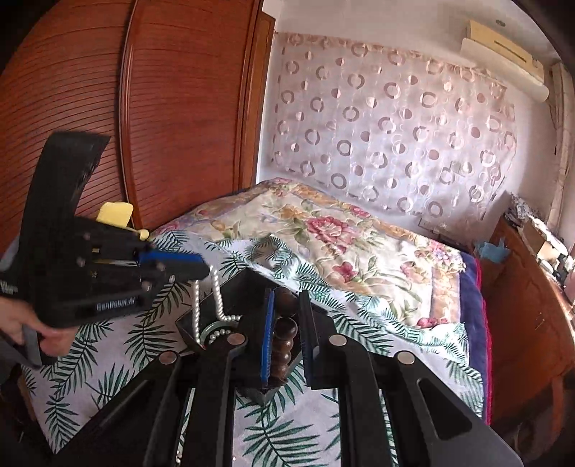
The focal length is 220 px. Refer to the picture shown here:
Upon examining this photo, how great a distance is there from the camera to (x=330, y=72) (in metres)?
1.507

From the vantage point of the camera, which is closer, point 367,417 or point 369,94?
point 367,417

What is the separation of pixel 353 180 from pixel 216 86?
1.435m

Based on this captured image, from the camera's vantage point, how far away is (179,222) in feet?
2.914

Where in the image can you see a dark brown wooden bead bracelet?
[285,334]

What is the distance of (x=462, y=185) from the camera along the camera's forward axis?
4.501ft

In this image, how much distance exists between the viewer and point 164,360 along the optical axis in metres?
0.061

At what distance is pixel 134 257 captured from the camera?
6.11 inches

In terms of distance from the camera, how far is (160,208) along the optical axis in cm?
92.3

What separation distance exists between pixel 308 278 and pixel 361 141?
1.497 metres

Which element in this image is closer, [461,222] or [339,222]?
[339,222]

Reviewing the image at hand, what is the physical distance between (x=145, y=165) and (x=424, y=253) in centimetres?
141.4

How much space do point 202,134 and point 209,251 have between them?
2.743 feet

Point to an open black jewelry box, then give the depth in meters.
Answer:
(230, 287), 0.281 meters

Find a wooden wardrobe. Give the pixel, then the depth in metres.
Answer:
(143,107), 0.616 metres

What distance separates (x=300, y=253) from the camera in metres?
0.897

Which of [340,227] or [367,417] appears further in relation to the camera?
[340,227]

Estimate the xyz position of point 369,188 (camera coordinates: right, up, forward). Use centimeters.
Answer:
(76.0, 49.0, 187.2)

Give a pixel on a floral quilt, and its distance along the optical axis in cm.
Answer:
(341, 234), 108.3 cm

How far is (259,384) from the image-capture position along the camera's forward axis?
6.4 centimetres

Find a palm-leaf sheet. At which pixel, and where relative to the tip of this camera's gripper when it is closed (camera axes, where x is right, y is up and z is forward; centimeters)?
(107, 334), offset (-26.2, -9.7, 9.4)

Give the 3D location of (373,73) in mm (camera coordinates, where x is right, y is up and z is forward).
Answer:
(733, 1417, 1340)
